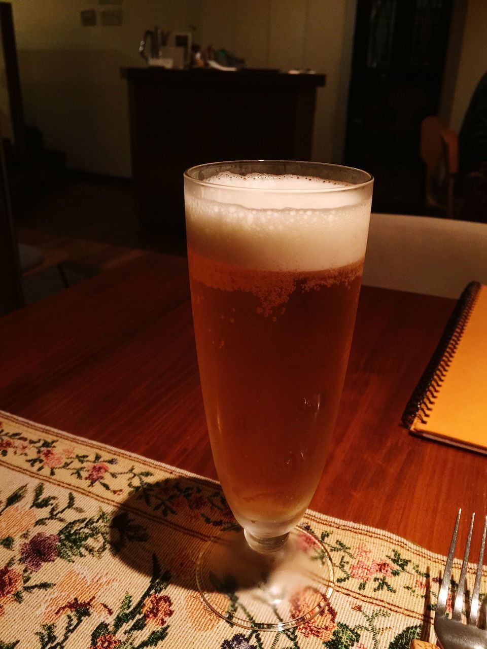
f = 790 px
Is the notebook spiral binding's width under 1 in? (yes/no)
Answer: yes
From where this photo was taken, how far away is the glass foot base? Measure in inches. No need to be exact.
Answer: 14 in
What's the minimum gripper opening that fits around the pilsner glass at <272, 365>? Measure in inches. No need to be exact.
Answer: 2 in
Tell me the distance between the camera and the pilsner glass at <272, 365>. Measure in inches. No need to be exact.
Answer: 13 in
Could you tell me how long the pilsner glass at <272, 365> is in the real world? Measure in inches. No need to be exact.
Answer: 8 in
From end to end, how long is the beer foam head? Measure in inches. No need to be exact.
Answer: 3 in
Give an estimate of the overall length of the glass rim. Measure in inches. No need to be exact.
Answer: 3 in
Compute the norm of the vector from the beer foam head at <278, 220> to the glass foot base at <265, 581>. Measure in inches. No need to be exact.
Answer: 7 in
